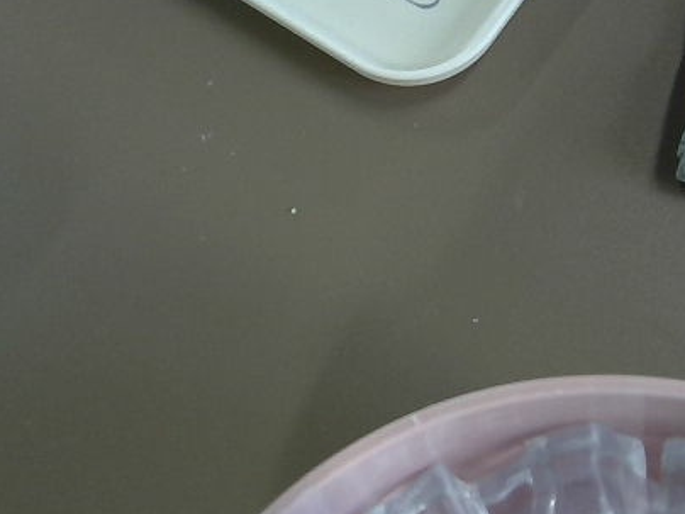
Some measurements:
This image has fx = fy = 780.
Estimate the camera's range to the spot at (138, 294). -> 28.5 centimetres
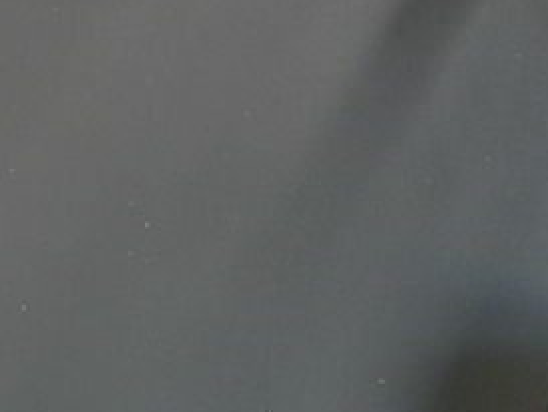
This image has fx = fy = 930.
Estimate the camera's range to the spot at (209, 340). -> 35.0 centimetres
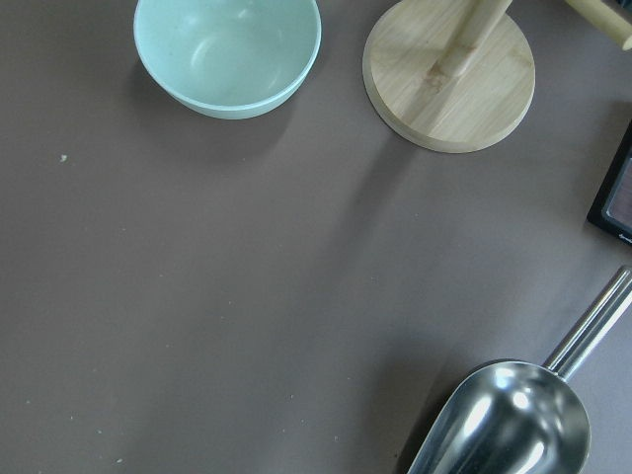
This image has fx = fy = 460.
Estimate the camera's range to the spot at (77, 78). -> 37.3 centimetres
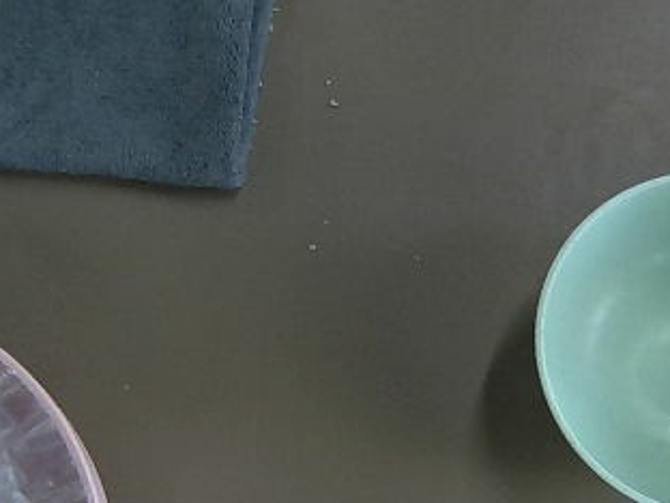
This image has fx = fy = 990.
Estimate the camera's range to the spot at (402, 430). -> 41.9 centimetres
